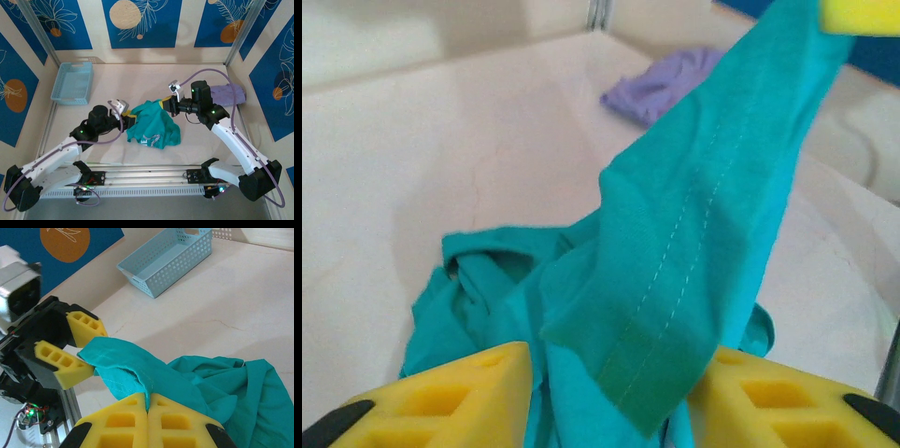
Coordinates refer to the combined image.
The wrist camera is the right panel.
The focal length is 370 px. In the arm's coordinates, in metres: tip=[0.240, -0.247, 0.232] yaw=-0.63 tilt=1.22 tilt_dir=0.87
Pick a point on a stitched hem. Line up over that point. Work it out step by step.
Stitched hem: at (694, 253)
Where the gripper would land: (607, 360)
Offset right in the picture ≈ 0.012 m
Offset up in the picture ≈ 0.010 m
Picture right, in the arm's axes = (cos(yaw), sin(yaw)) = (cos(-0.63), sin(-0.63)) = (0.808, -0.589)
Picture up, in the arm's axes = (-sin(yaw), cos(yaw)) = (0.589, 0.808)
Move = offset right × picture right + offset up × picture up = 0.012 × (0.808, -0.589) + 0.010 × (0.589, 0.808) = (0.016, 0.001) m
Goal = tip + move = (0.240, -0.247) + (0.016, 0.001) = (0.256, -0.246) m
Length of the move = √(0.016² + 0.001²) = 0.016 m
Lined up before moving (within 0.02 m)? 0.016 < 0.02, so yes
